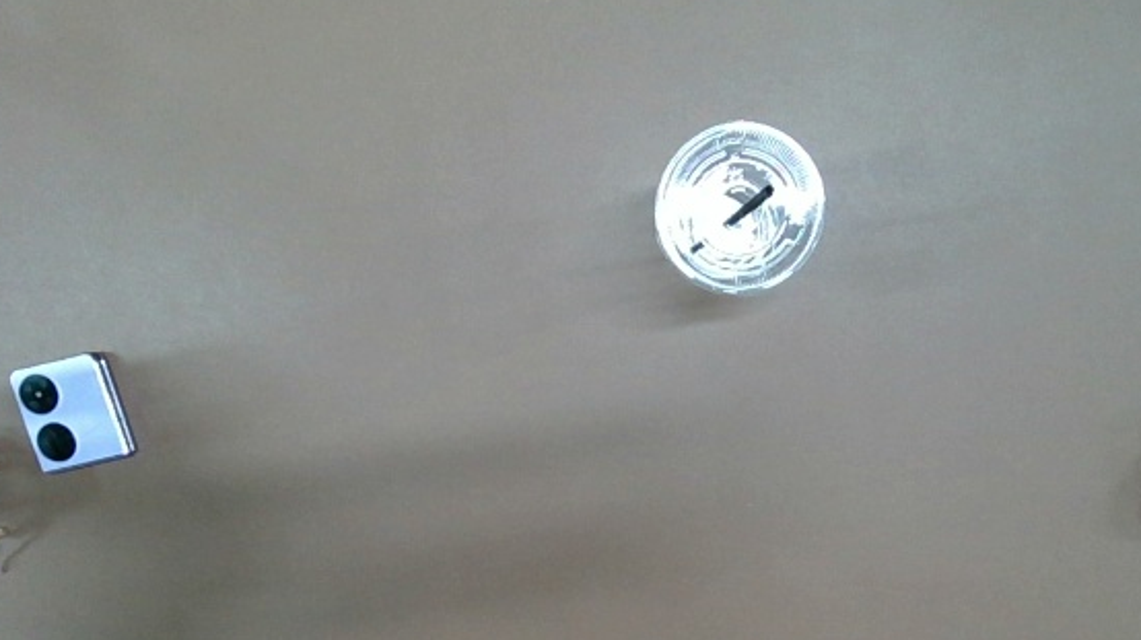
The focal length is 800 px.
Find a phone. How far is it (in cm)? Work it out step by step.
Location: (66, 398)
Edges: (56, 363), (90, 465)
Span in pixels = √((90 - 56)² + (465 - 363)²) = 108 px
Physical span ≈ 8.4 cm
Distance from the camera = focal length × physical span / span in pixels = 800 × 8.4 / 108 = 62.2 cm
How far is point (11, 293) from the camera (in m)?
0.635
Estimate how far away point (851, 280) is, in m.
0.602
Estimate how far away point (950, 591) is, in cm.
64.1
